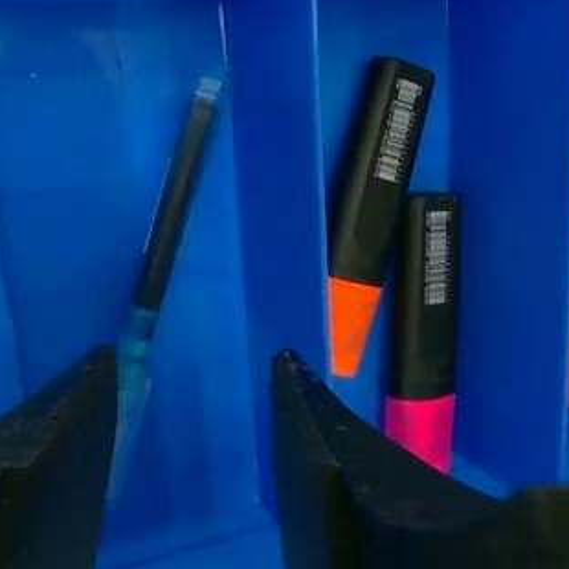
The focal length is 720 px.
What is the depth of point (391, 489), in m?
0.078
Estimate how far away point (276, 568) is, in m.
0.226
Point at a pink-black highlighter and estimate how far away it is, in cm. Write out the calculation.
Location: (421, 380)
Edges: (394, 330), (456, 332)
Size in the image = sqrt((456 - 394)^2 + (332 - 330)^2) = 62 px
True size ≈ 2.3 cm
Depth = focal length * true size / size in the image = 720 * 2.3 / 62 = 26.7 cm
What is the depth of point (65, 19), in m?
0.205
